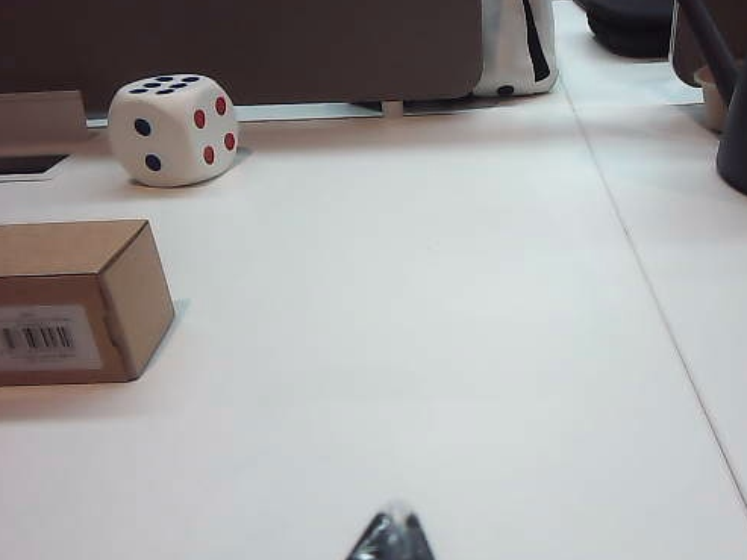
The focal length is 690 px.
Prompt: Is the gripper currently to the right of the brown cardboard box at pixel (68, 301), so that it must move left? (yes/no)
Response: Yes

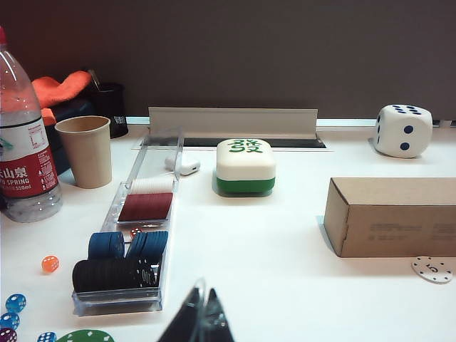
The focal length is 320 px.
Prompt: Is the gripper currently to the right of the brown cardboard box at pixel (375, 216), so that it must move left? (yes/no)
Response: No

